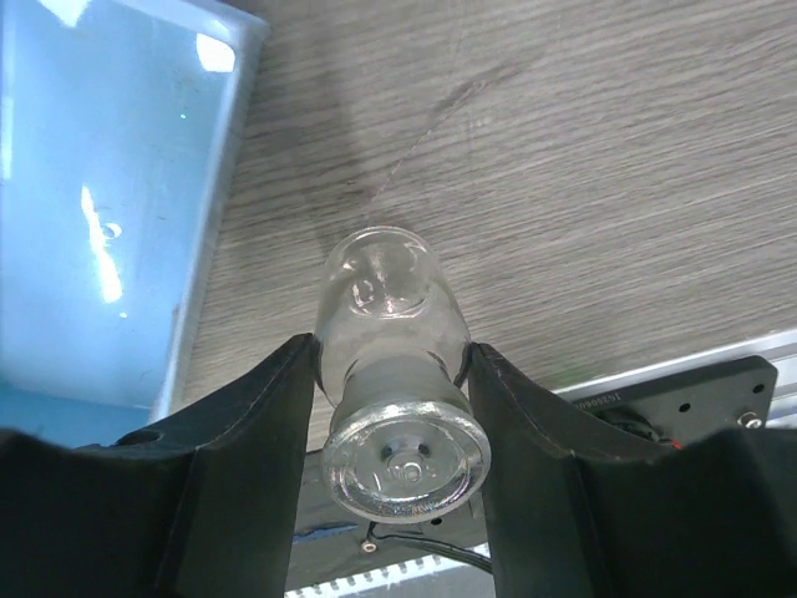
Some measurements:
the bottle width across: 42 millimetres
range to the bottle: 106 millimetres
